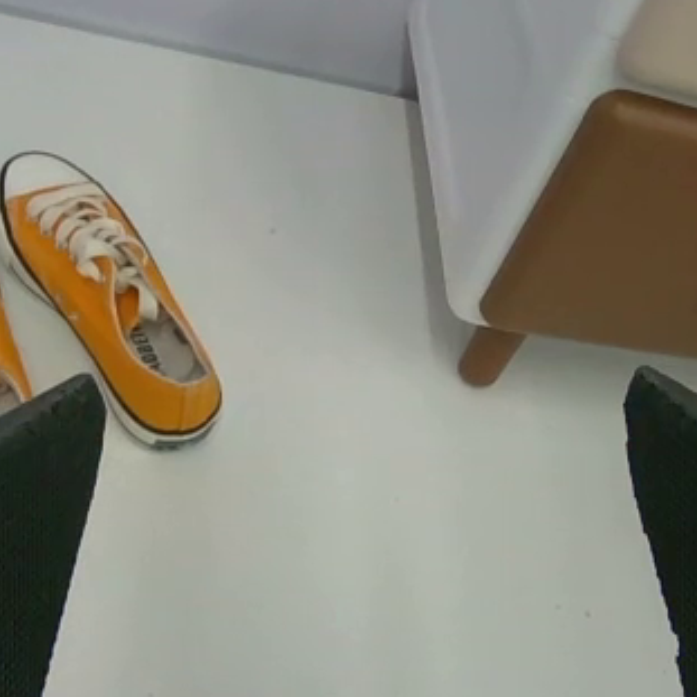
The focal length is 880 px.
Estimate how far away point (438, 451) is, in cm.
60.6
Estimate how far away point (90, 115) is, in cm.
72.3
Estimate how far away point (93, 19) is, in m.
0.809
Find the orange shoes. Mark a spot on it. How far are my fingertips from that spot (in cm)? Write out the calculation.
Where the fingertips would meet: pixel (356, 389), depth: about 14.9 cm
Orange shoes: pixel (108, 310), depth: about 53.1 cm
Forward = object depth - fingertip depth = 53.1 - 14.9 = 38.2 cm
Right of the fingertips: about -15.4 cm
Down from the fingertips: about 0.0 cm
Straight-line distance = sqrt(forward^2 + right^2 + down^2) = sqrt(38.2^2 + (-15.4)^2 + 0.0^2) = 41.2 cm
